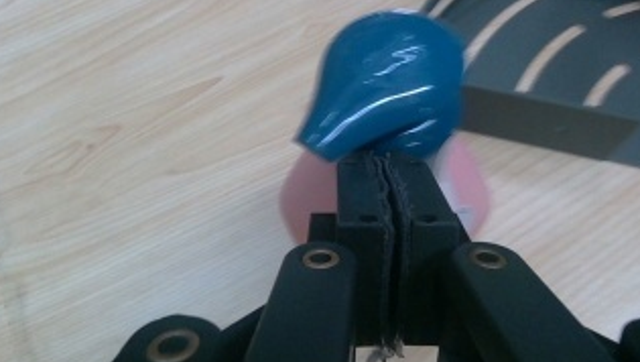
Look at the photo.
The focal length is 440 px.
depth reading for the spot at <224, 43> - 12 inches
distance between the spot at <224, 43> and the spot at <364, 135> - 9 inches
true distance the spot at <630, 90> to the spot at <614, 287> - 5 inches
